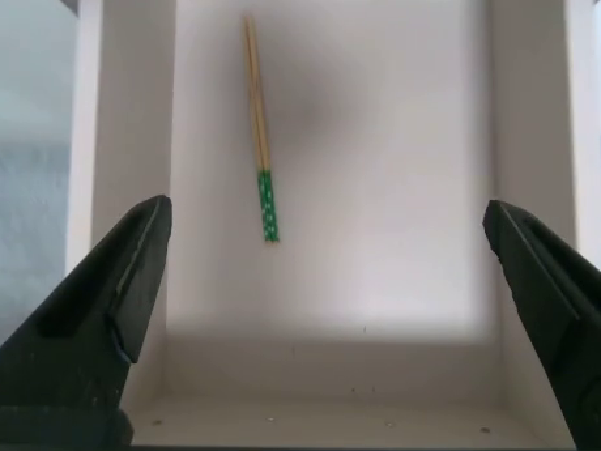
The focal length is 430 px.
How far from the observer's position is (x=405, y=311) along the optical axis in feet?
1.26

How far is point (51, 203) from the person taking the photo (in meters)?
0.84

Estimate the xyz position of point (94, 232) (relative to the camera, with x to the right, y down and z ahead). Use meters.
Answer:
(-0.158, 0.005, 0.327)

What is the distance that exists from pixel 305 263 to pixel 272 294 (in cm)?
4.1

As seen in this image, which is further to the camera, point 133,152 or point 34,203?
point 34,203

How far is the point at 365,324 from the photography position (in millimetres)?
389

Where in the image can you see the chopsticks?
(259,131)

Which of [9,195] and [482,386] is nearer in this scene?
[482,386]

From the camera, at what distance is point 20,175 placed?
0.85 m

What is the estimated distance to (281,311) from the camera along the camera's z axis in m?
0.39

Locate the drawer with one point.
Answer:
(126,144)

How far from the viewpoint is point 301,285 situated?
0.39 meters

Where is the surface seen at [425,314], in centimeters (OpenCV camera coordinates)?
(11.1, 7.9, 38.0)

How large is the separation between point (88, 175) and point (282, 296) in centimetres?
19.1

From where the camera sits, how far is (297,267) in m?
0.39

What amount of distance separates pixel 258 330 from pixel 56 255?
0.62m

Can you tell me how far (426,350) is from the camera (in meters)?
0.38

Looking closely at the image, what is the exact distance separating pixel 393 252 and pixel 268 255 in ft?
0.37
